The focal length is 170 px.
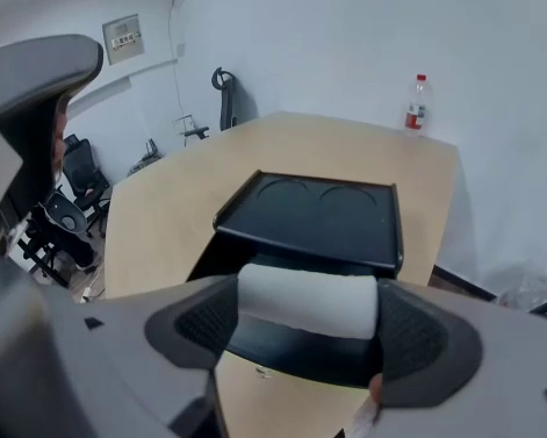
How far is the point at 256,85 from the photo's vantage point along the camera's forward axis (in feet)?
3.420

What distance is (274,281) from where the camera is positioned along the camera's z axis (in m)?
0.089

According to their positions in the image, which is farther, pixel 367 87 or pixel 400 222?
pixel 367 87

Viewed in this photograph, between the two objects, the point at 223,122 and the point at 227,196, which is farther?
the point at 223,122

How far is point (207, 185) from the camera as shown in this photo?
49.8 cm

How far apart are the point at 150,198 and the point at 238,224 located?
441mm

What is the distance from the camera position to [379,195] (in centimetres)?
22.9

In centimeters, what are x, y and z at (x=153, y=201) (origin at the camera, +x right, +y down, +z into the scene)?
(-36.5, -4.3, 50.2)

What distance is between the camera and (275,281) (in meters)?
0.089

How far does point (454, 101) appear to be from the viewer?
0.310 m

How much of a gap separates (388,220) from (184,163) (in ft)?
2.376

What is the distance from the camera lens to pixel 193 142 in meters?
2.512

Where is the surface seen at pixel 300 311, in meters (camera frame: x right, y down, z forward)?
(0.012, 0.045, 0.082)

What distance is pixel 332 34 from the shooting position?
476 mm

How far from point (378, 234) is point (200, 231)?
33.0cm

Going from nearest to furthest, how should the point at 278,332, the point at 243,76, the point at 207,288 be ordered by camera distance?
the point at 207,288 < the point at 278,332 < the point at 243,76

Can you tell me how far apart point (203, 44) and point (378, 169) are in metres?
1.978

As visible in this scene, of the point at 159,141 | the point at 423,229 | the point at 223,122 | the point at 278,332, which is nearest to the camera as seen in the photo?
the point at 278,332

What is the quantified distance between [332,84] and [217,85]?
0.975 m

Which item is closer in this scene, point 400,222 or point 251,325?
point 400,222

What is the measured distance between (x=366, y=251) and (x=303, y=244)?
74mm

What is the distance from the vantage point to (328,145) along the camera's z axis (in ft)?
1.738

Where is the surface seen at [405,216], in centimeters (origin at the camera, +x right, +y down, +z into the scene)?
(24.6, 0.2, 27.2)
